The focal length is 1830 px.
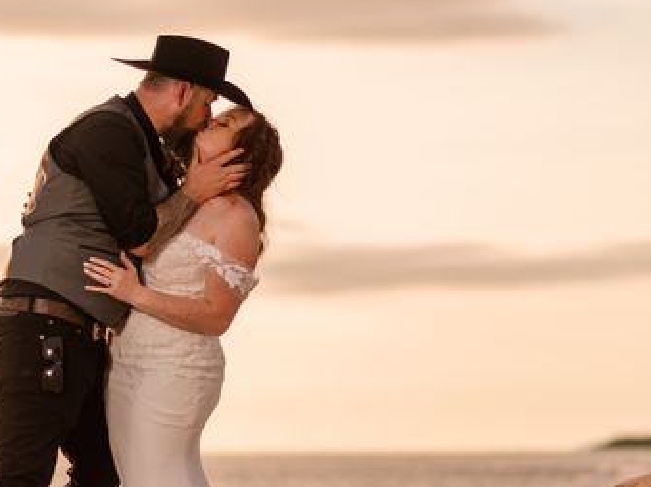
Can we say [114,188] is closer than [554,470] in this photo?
Yes

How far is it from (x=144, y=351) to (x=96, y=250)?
1.43 feet

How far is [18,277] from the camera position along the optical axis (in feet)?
23.0

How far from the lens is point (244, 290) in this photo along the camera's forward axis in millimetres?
6998

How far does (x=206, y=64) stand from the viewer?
23.2 feet

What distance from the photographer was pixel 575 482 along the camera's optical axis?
50434mm

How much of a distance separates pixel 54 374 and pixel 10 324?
0.94 ft

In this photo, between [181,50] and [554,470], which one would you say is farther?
[554,470]

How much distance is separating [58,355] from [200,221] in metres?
0.75

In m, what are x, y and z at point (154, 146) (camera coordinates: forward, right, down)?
(7.13, -0.66, -0.38)

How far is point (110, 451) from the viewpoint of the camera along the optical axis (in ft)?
24.0

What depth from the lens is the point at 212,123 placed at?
23.3 ft

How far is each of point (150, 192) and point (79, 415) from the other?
92cm

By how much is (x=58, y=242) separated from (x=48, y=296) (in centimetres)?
21

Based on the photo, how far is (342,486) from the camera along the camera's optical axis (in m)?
66.9

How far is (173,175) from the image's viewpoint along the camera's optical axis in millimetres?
7284

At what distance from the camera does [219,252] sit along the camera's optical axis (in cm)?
696

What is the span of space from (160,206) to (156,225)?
0.21 m

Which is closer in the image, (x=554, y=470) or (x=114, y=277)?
(x=114, y=277)

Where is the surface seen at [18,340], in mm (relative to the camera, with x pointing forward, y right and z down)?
(6908, -1161, 367)

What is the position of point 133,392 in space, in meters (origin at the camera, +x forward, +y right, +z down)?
(7.04, -0.74, 0.57)
